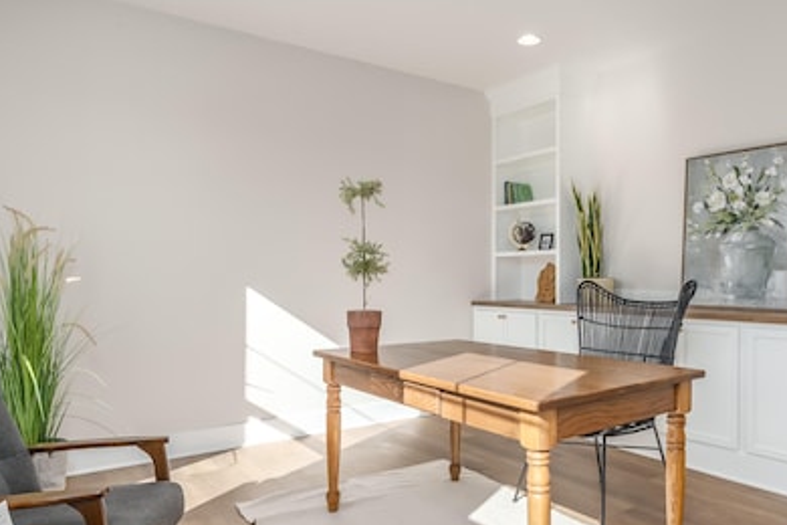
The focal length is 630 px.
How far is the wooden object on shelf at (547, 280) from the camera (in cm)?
472.7
